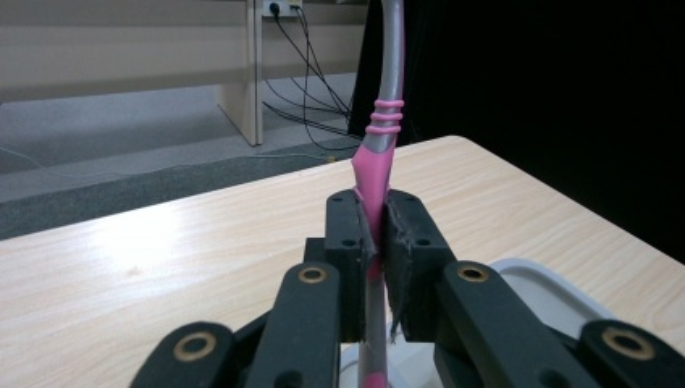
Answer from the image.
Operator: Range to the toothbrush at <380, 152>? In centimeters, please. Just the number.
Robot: 9.6
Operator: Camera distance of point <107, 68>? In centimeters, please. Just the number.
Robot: 124.6
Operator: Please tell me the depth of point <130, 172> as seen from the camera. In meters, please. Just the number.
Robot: 1.468
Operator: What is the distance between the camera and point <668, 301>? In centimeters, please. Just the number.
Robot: 34.2
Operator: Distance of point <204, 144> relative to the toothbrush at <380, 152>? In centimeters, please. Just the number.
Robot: 177.5
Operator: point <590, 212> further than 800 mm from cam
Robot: no
